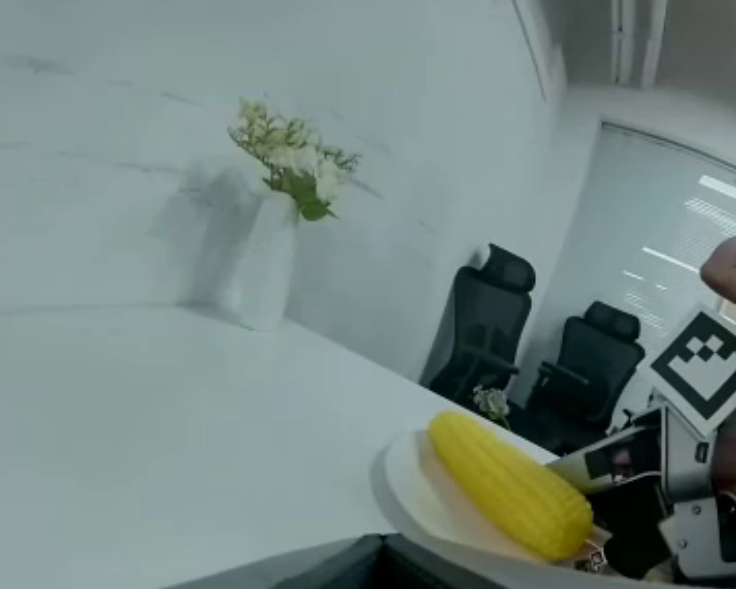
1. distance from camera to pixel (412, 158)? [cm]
Maybe 93.5 cm.
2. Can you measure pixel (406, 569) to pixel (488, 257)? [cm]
They're about 159.5 cm apart.
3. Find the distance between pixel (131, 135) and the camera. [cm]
Its depth is about 39.7 cm.
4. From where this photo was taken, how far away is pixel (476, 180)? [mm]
Around 1302 mm.
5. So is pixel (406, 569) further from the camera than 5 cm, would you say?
Yes.
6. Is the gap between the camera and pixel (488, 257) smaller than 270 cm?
Yes.
